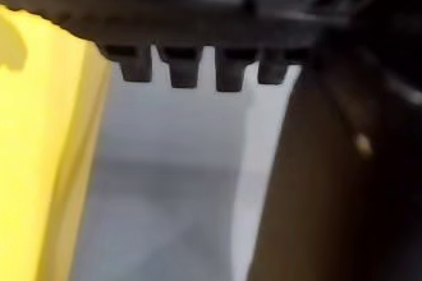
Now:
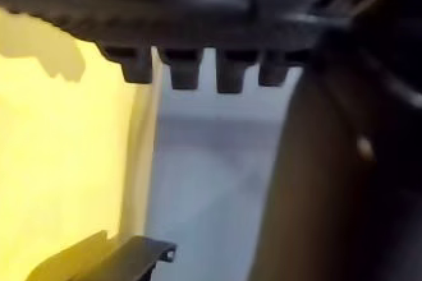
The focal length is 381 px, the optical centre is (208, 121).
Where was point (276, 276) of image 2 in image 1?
on the gripper
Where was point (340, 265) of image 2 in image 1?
on the gripper
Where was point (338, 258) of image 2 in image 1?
on the gripper
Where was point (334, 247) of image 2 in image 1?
on the gripper
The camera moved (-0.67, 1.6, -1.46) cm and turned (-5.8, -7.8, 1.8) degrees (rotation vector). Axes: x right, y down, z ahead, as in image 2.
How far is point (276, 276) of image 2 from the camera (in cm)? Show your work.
Match in image 1: it moves with the camera, so can't triangulate
Depth by eye ~ 6.1 cm
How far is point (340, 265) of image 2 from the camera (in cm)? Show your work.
Match in image 1: it moves with the camera, so can't triangulate
Depth by eye ~ 5.0 cm
